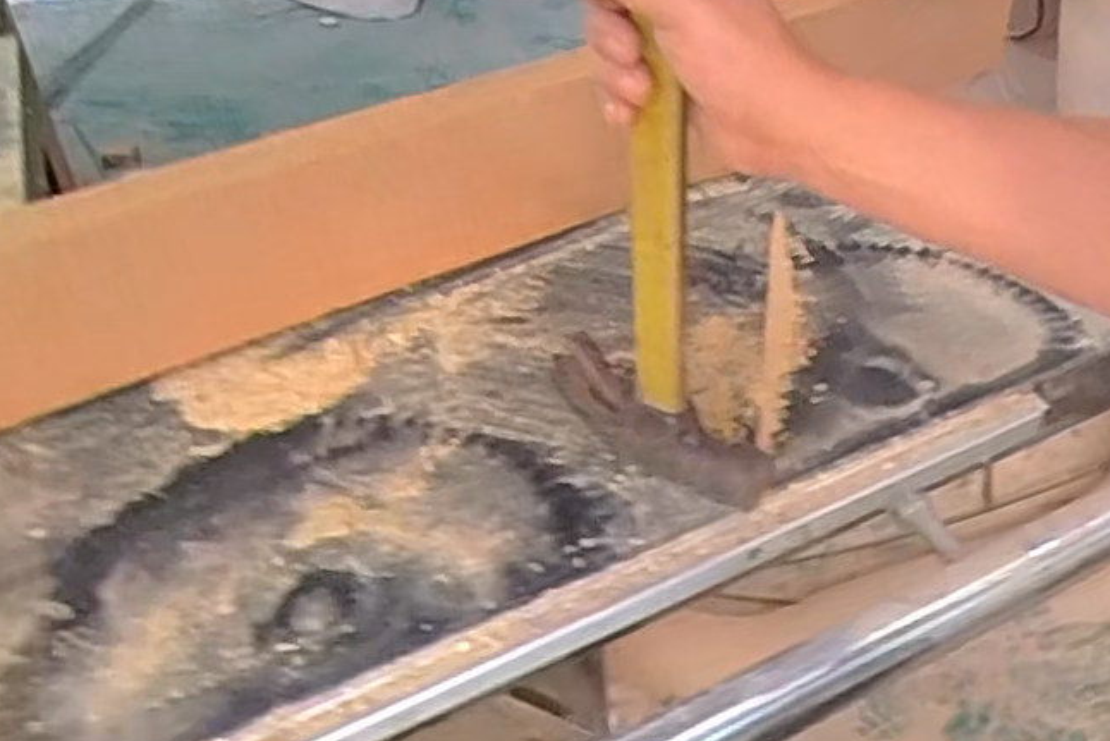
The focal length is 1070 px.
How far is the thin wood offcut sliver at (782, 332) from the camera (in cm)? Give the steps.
Edges: (786, 219), (767, 452)
Actual size ≈ 16.2 cm
Apparent size = √((786 - 767)² + (452 - 219)²) = 234 px
Distance from the camera = focal length · actual size / apparent size = 1070 · 16.2 / 234 = 74.1 cm
